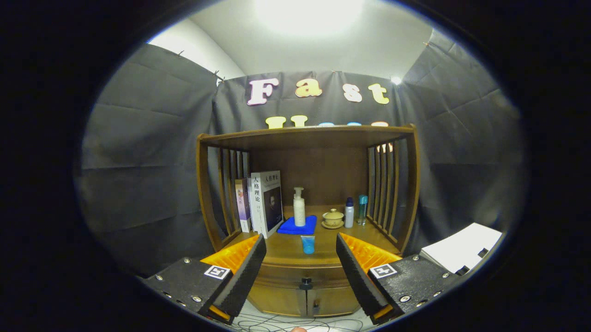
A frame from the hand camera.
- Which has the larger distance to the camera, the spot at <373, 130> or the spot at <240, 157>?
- the spot at <240, 157>
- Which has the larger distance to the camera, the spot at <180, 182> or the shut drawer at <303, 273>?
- the spot at <180, 182>
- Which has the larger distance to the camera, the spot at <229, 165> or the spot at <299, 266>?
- the spot at <229, 165>
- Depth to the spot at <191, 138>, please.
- 868 millimetres
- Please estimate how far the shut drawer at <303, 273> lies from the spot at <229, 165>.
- 448 millimetres
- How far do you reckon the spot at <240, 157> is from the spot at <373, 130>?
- 495 millimetres
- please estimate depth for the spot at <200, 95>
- 931 millimetres
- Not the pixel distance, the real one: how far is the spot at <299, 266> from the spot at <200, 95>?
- 1489 millimetres
